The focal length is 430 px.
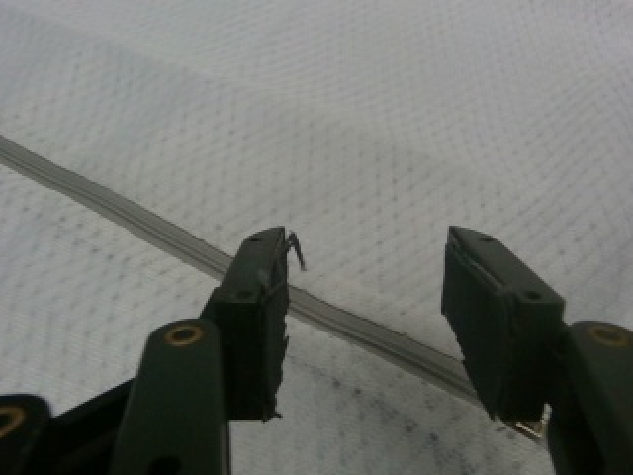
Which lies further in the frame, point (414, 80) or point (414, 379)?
point (414, 80)

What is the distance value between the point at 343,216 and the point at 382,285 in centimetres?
3.4

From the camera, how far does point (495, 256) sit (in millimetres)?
86

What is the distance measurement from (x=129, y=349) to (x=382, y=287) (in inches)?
3.61

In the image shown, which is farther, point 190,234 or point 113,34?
point 113,34

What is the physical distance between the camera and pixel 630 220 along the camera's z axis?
17.5cm

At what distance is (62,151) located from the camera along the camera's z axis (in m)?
0.193

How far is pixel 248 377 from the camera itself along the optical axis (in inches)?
2.97

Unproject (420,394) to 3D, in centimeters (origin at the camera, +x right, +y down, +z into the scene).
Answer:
(3.4, 5.2, 14.1)

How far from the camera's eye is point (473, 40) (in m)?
0.229

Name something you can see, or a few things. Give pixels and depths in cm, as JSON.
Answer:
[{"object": "zipper", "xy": [347, 323], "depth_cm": 15.2}]

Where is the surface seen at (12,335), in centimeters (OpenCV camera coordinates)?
(-10.6, 3.4, 15.3)

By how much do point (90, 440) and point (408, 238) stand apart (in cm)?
13.1

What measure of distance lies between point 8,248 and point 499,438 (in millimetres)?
186

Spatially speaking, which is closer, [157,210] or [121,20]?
[157,210]

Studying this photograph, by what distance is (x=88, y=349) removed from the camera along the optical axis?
0.151m

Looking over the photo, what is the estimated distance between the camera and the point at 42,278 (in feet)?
0.536

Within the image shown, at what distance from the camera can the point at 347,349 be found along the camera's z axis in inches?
5.83
